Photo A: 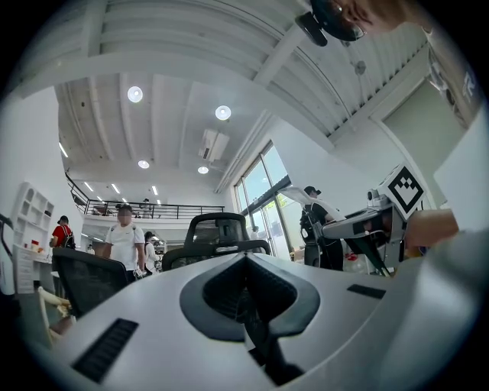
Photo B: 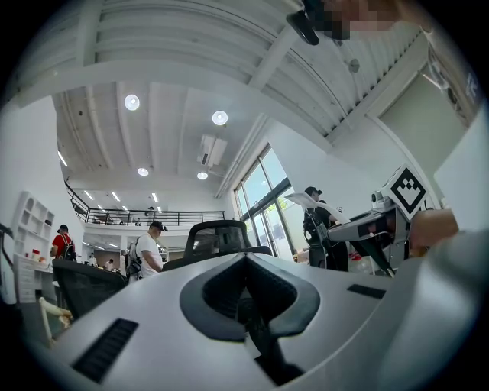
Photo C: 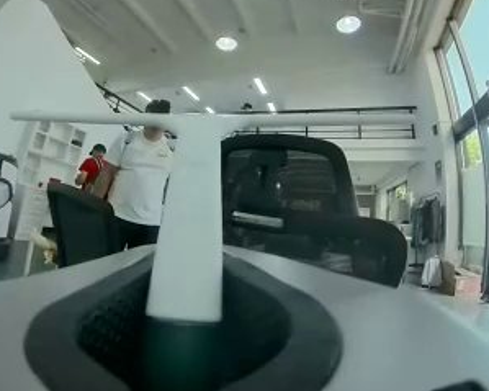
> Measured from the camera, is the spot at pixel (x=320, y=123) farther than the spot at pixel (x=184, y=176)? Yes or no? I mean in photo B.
No.
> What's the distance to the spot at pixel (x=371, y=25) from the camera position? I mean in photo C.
Approx. 4.30 m.
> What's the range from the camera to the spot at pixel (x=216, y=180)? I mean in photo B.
Approx. 6.19 m.
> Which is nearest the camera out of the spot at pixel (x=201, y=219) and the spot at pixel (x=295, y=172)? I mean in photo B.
The spot at pixel (x=295, y=172).
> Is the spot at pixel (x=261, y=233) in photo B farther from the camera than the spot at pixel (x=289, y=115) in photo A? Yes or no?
Yes.
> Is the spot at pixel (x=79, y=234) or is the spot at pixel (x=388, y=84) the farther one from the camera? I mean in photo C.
The spot at pixel (x=388, y=84).
